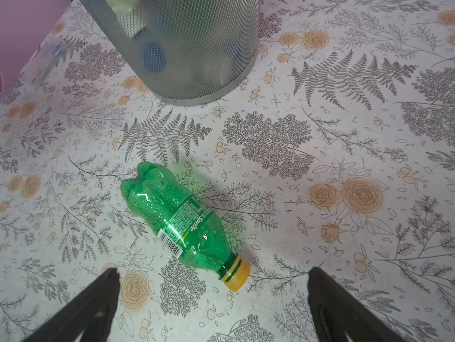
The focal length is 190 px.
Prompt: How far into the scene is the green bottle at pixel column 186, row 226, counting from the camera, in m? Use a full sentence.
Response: From where the picture was taken, the green bottle at pixel column 186, row 226 is about 0.192 meters away.

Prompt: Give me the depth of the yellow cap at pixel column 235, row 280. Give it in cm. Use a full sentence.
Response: The yellow cap at pixel column 235, row 280 has a depth from the camera of 19.3 centimeters.

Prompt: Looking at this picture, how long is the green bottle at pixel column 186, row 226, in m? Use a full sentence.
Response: From one end to the other, the green bottle at pixel column 186, row 226 is roughly 0.152 meters.

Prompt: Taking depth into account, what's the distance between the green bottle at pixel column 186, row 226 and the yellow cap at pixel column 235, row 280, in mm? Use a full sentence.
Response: The straight-line distance between the green bottle at pixel column 186, row 226 and the yellow cap at pixel column 235, row 280 is 69 millimeters.

